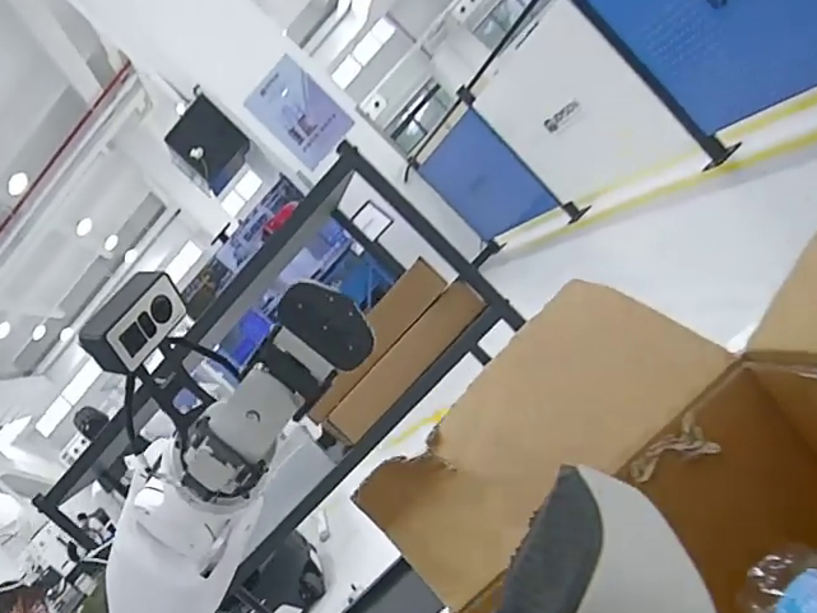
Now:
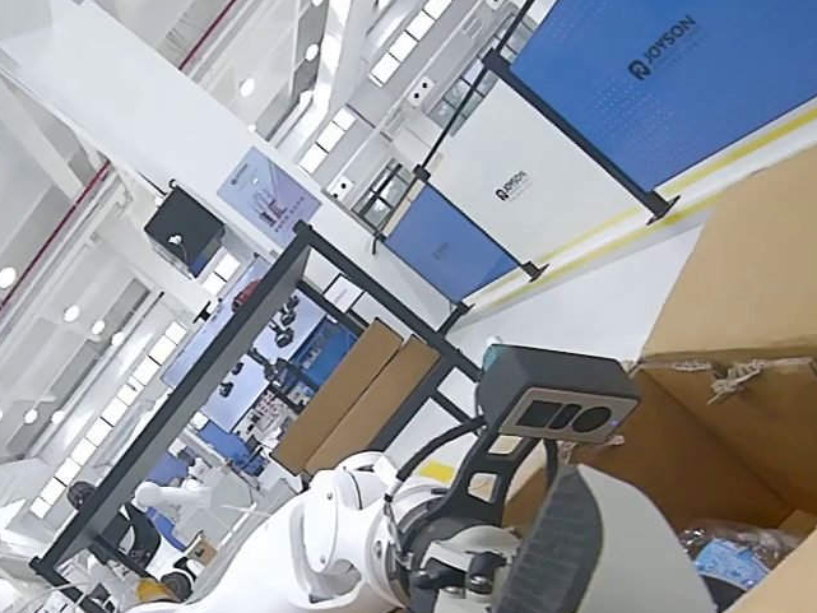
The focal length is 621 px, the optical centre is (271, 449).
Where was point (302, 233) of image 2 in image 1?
[346, 157]
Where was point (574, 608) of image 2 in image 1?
on the gripper
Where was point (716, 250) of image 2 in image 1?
out of view
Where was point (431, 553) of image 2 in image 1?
hidden
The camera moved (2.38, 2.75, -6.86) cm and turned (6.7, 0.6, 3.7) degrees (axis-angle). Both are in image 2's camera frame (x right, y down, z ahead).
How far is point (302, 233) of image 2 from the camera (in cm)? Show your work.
Match in image 1: (346, 157)
Lens distortion: too large to triangulate
Estimated depth: about 103.6 cm
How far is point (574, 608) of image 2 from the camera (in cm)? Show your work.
Match in image 1: it moves with the camera, so can't triangulate
Estimated depth: about 7.6 cm
